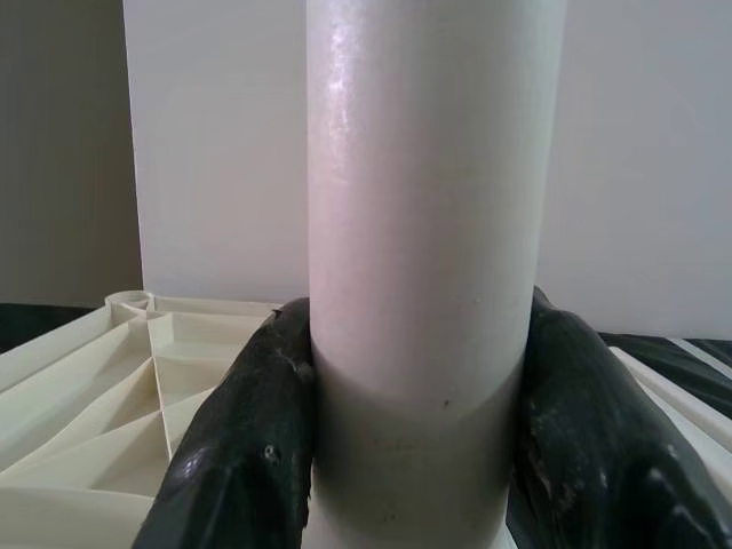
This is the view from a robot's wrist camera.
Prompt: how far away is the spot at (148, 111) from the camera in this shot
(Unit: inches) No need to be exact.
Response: 24 in or so.

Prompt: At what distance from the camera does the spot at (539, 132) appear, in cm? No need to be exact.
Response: 6 cm, roughly.

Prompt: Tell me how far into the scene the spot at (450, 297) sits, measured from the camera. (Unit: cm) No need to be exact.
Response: Roughly 6 cm.

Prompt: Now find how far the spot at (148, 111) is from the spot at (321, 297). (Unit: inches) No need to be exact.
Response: Around 25 in.

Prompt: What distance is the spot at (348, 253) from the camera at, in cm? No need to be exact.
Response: Somewhere near 6 cm.

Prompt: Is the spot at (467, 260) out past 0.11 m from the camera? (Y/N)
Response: N.

